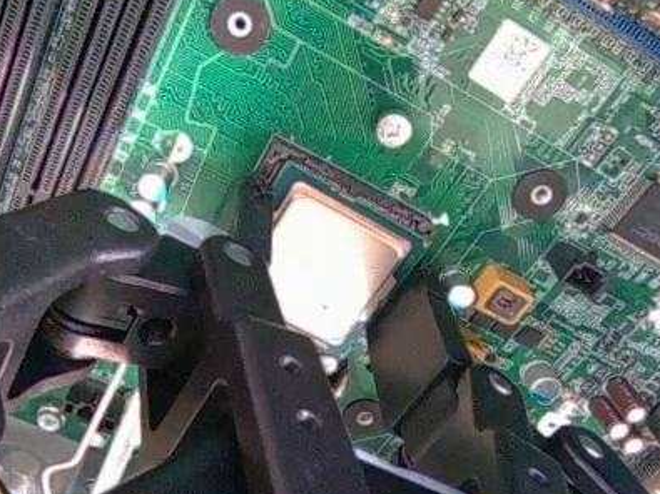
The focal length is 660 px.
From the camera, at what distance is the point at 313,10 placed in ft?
0.44

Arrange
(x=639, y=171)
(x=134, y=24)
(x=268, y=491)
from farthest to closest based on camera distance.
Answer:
(x=639, y=171), (x=134, y=24), (x=268, y=491)

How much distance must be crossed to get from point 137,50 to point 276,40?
28 millimetres

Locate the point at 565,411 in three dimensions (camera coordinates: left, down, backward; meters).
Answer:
(-0.065, 0.045, -0.183)

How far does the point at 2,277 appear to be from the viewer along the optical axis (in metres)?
0.08

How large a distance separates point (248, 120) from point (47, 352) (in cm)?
6.7

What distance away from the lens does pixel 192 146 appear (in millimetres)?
147

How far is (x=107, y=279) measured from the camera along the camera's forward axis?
98mm

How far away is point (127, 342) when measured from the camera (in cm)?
10.5

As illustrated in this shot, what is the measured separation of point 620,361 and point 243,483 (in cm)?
13.4

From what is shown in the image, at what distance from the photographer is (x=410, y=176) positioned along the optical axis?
151mm

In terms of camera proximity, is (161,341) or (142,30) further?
(142,30)

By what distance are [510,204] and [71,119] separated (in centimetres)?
9.9

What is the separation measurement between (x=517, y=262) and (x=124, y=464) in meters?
0.11

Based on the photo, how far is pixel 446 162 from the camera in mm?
150

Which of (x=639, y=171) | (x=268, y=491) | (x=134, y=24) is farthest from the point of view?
(x=639, y=171)

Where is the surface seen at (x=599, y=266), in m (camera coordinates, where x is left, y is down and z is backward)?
(-0.064, 0.005, -0.163)

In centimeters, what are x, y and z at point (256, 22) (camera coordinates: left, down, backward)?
(1.5, -4.5, -13.5)

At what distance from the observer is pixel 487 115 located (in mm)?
145

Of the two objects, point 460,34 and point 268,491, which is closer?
point 268,491

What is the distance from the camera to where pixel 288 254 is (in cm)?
15.1

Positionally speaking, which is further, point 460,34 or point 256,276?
point 460,34

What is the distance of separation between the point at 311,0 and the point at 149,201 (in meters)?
0.06
